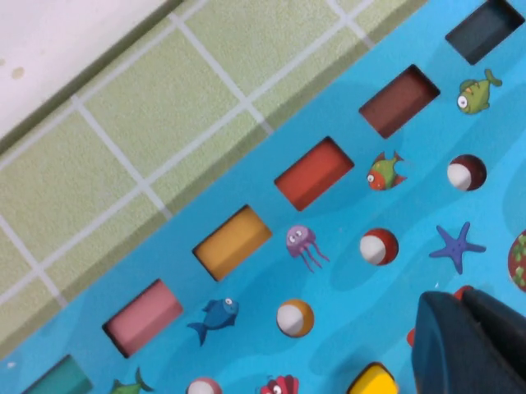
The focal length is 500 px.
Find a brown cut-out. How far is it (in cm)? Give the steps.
Pixel: (409, 92)
Endpoints: (371, 125), (426, 78)
Span in pixels = √((426 - 371)² + (125 - 78)²) = 72 px
Actual span ≈ 2.5 cm
Distance from the camera = focal length × actual span / span in pixels = 500 × 2.5 / 72 = 17.4 cm
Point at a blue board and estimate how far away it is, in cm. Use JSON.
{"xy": [362, 303], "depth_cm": 16.1}
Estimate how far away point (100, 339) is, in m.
0.164
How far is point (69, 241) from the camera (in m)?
0.176
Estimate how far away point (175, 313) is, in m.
0.167
